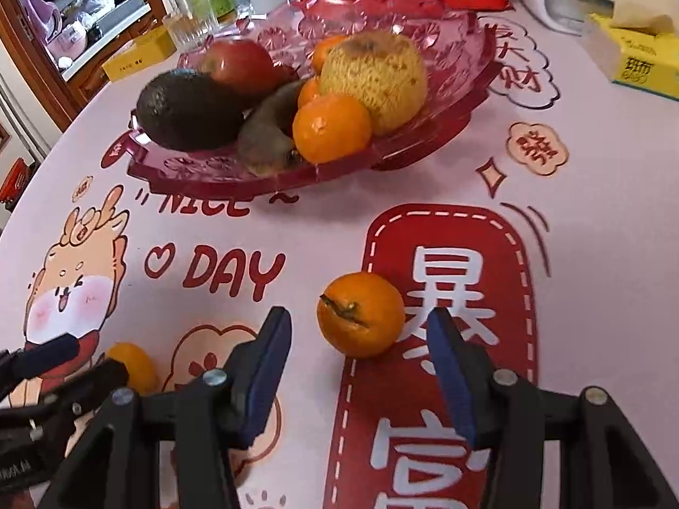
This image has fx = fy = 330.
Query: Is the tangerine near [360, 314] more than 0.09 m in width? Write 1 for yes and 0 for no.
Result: 0
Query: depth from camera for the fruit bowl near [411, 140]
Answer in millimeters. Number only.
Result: 129
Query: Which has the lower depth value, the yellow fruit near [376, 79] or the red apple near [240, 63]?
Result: yellow fruit
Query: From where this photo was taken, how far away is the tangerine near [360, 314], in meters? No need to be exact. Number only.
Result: 0.13
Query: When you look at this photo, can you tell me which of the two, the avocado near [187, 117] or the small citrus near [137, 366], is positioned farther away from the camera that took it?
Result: avocado
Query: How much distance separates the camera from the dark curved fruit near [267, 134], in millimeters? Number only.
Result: 182
